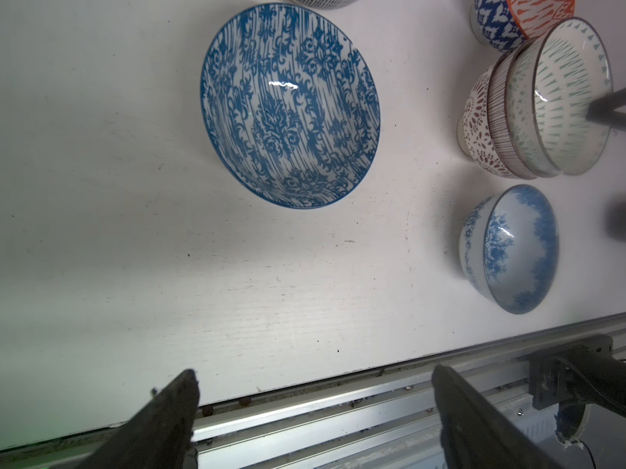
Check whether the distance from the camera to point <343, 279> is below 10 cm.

Nope

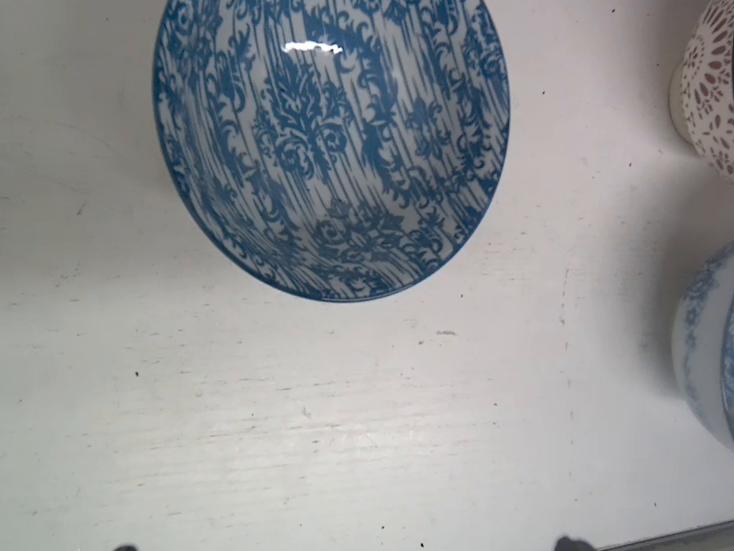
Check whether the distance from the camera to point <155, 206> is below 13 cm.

Nope

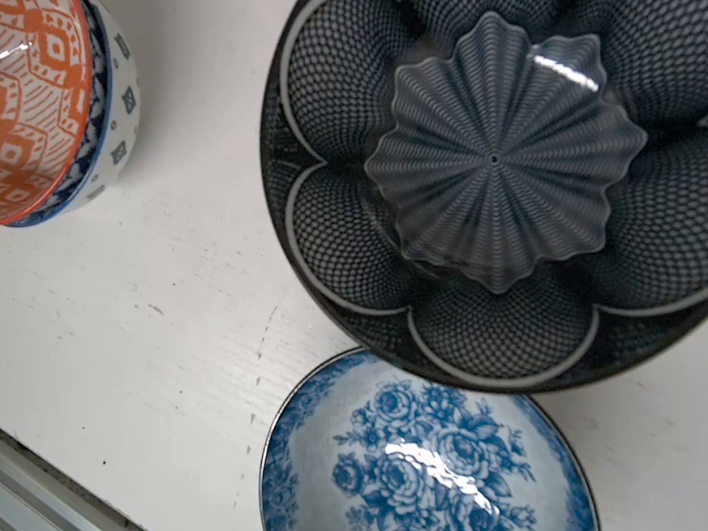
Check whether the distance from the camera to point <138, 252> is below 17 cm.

Nope

